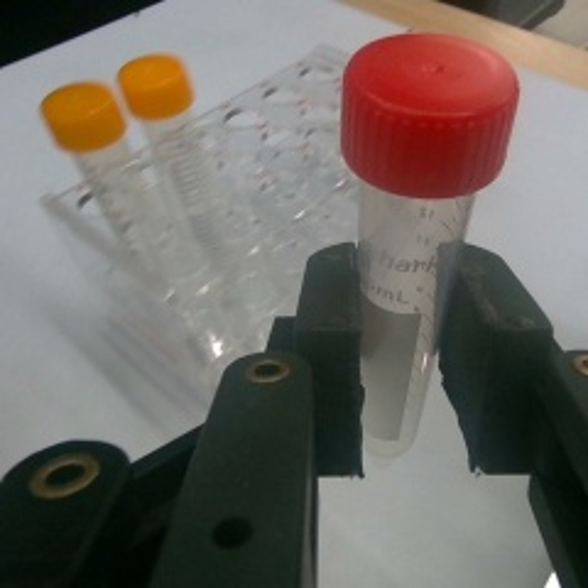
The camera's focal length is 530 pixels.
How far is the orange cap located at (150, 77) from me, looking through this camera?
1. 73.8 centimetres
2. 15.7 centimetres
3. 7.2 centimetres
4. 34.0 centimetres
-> 2
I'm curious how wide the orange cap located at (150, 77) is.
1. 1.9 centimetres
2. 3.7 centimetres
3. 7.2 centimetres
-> 1
